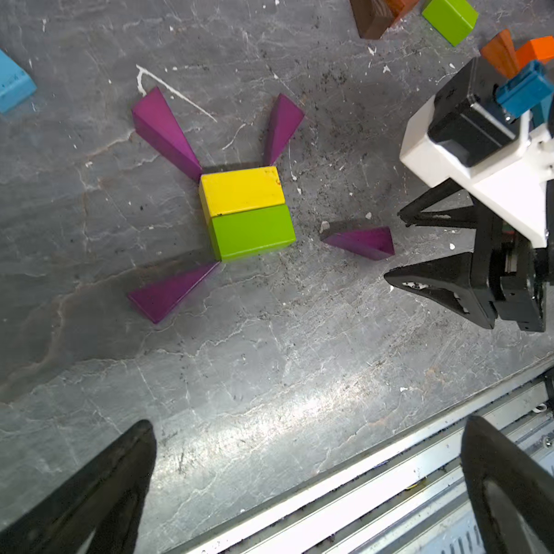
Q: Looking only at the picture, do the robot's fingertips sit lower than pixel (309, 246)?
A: yes
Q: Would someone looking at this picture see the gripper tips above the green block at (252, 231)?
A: no
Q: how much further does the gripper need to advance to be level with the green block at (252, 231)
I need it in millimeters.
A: approximately 155 mm
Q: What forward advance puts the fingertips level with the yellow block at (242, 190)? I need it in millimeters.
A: approximately 169 mm
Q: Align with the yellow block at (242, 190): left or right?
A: left
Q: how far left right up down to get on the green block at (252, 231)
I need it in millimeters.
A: left 42 mm; up 4 mm
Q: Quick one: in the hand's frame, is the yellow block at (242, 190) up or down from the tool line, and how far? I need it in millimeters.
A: up 30 mm
